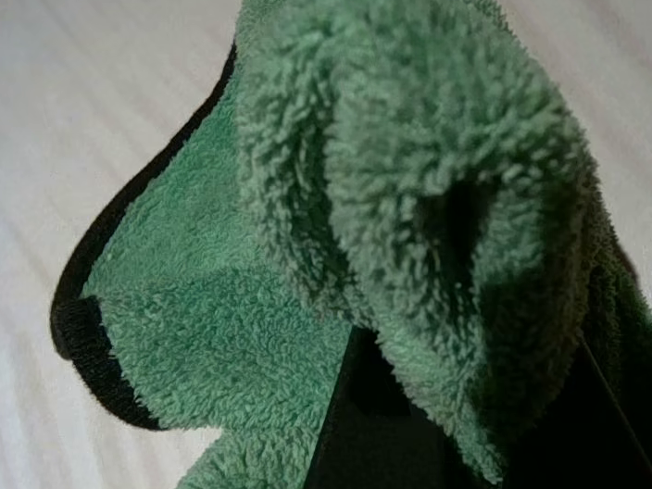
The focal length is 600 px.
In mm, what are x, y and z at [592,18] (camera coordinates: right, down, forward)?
(70, -60, 153)

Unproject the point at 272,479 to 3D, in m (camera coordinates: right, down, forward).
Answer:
(-0.010, 0.047, 0.122)

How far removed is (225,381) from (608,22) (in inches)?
5.12

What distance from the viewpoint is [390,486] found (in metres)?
0.072

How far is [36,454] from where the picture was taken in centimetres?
17.4

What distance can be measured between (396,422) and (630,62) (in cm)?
11.6

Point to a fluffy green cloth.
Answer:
[398,196]

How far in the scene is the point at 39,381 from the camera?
0.182 meters

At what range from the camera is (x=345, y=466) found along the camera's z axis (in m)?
0.076

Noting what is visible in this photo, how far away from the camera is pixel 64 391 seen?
0.178 meters

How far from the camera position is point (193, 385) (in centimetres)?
13.3

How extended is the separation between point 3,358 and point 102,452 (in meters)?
0.048

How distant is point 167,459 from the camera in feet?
0.528

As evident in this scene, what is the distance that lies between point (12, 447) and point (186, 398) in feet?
0.248

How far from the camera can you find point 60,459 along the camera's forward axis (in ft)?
0.560
